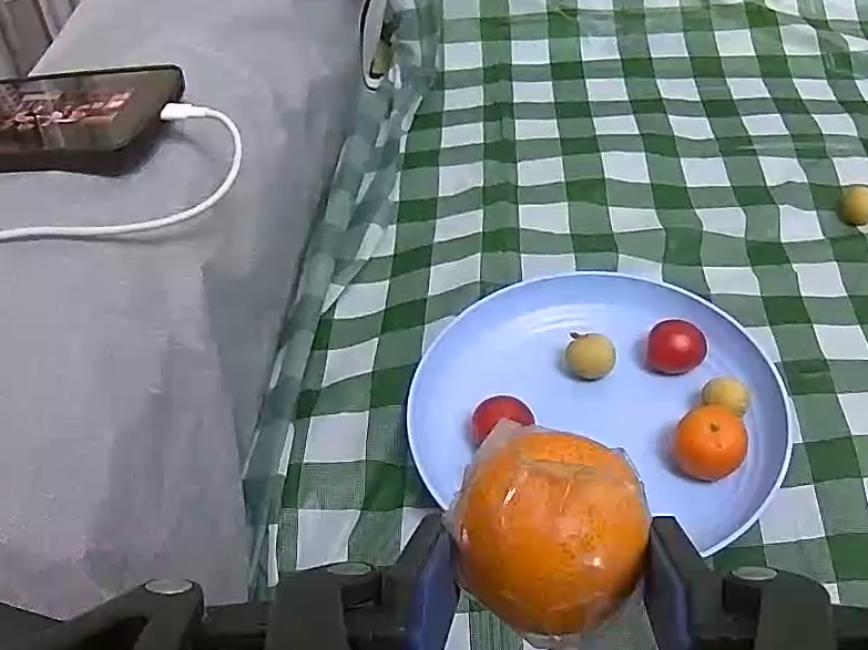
The depth at the phone is 34.6 centimeters.
The distance from the camera to the plastic-wrapped orange at (550, 513) is 13.1 centimeters.
The plastic-wrapped orange at (550, 513) is roughly 3.3 centimeters across.
